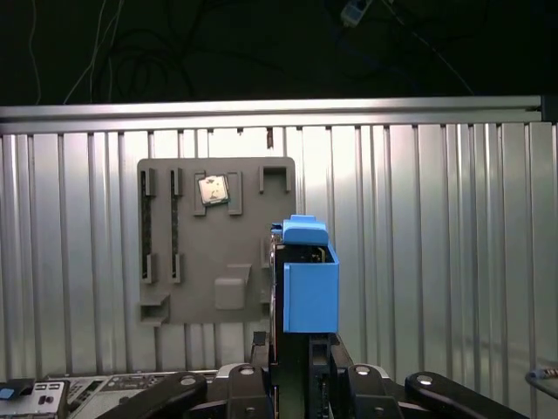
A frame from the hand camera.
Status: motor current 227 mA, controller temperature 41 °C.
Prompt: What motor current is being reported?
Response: The reported motor current is 227 mA.

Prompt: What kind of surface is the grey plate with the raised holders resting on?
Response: It is resting on a silvery, ridged metal surface.

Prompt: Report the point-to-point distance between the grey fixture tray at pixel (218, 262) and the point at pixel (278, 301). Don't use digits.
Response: Thirty-four centimetres.

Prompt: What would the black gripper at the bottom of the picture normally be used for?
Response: It is normally used for grasping and holding objects.

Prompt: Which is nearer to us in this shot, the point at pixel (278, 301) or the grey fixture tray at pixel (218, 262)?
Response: The point at pixel (278, 301).

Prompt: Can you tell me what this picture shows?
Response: A black gripper with a bright blue part in front of it is over a ridged metal surface, where a grey plate with raised holders carries a small silver square piece.

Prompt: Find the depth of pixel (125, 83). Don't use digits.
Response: One hundred twenty-seven centimetres.

